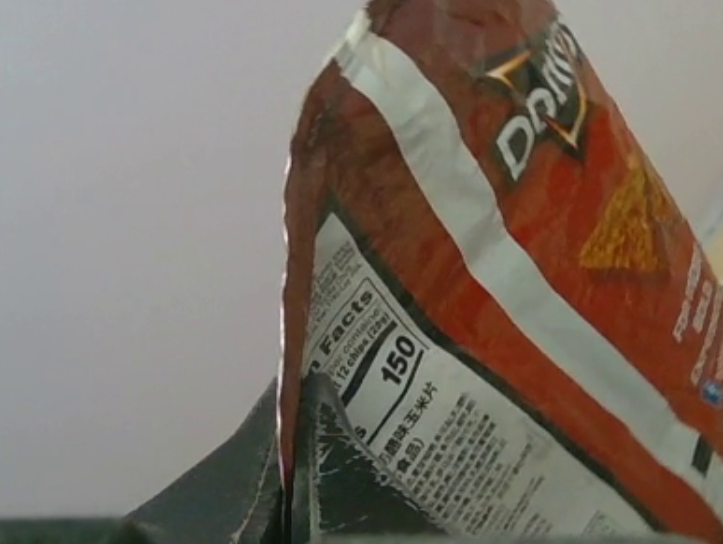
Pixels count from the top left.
Query: how far away is the spot at [350, 143] from the camera in this shot
Result: 13.3 cm
Query: how far away is the spot at [339, 421] from the camera in this shot
Result: 11.5 cm
Query: how far away is the spot at [398, 440] from the camera in this shot
Result: 14.1 cm
Query: how far away is the spot at [226, 501] from the camera in this shot
Result: 8.3 cm
